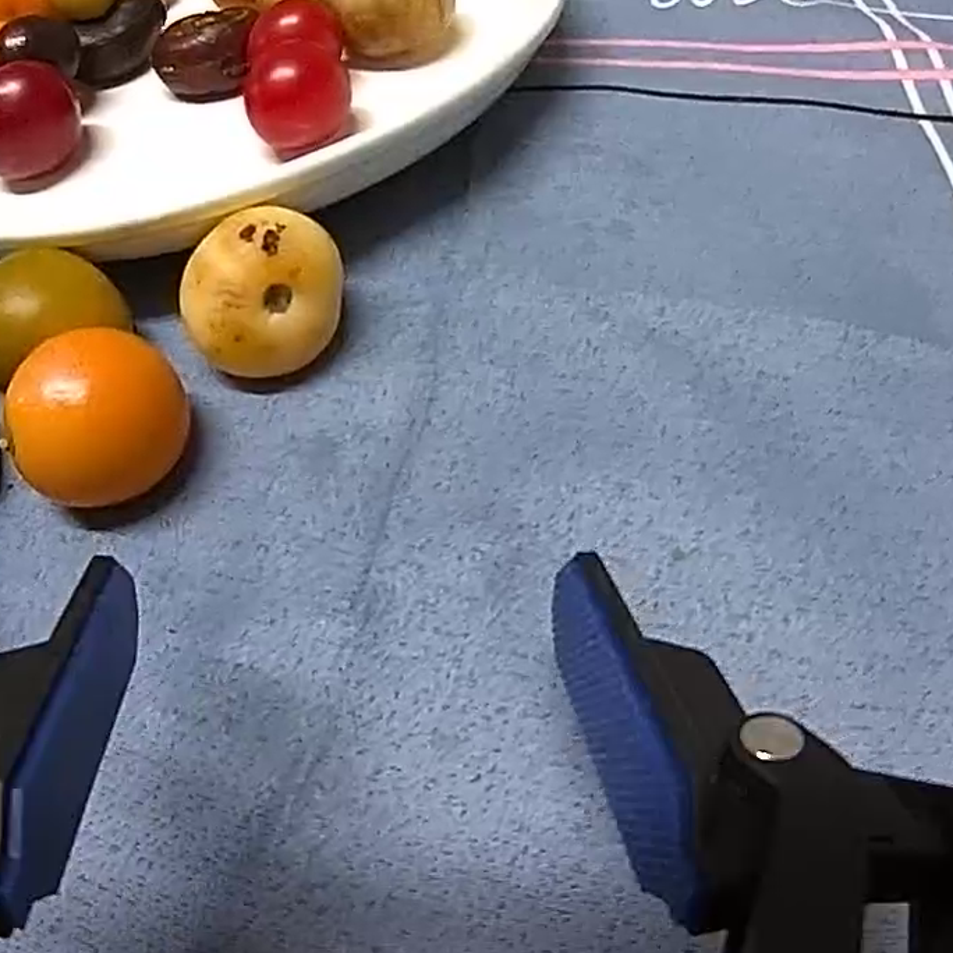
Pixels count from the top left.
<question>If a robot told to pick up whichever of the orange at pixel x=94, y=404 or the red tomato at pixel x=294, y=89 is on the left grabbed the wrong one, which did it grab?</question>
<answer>The red tomato</answer>
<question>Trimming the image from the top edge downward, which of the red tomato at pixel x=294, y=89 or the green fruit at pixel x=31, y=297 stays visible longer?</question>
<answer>The green fruit</answer>
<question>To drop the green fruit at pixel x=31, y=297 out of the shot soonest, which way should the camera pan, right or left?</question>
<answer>Right</answer>
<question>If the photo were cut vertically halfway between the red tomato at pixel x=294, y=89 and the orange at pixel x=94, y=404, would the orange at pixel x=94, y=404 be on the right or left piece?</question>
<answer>Left</answer>
